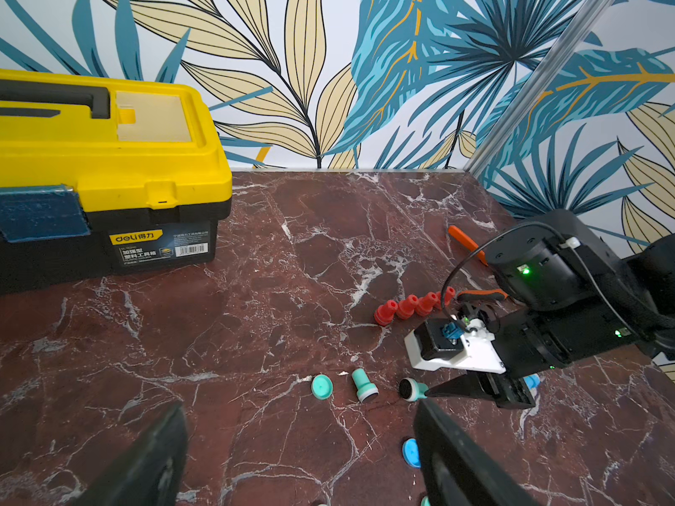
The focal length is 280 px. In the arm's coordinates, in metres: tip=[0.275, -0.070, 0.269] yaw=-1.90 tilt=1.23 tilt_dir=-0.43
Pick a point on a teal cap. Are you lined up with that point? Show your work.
Teal cap: pixel (322, 385)
Going straight down, the gripper lands at: (230, 492)
Offset right in the image ~ 0.099 m
Offset up in the image ~ 0.100 m
Image right, in the arm's axes = (cos(yaw), sin(yaw)) = (cos(-1.90), sin(-1.90)) = (-0.323, -0.946)
Image up, in the arm's axes = (-sin(yaw), cos(yaw)) = (0.946, -0.323)
Move = offset right * image right + offset up * image up = 0.099 * (-0.323, -0.946) + 0.100 * (0.946, -0.323) = (0.063, -0.126) m
Goal = tip + move = (0.275, -0.070) + (0.063, -0.126) = (0.338, -0.196) m
Distance to move = sqrt(0.063**2 + (-0.126)**2) = 0.141 m
Lined up (within 0.02 m)? 0.141 >= 0.02, so no
